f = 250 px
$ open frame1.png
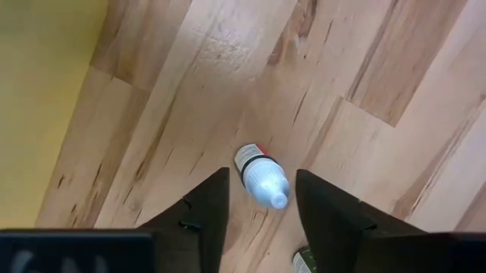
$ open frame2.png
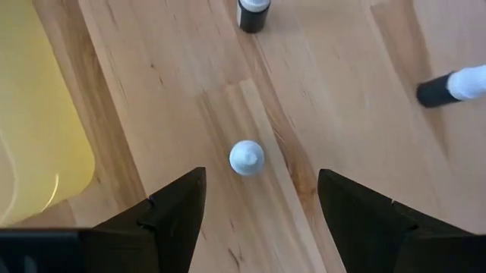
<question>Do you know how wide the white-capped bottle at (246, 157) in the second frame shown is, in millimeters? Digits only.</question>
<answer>17</answer>
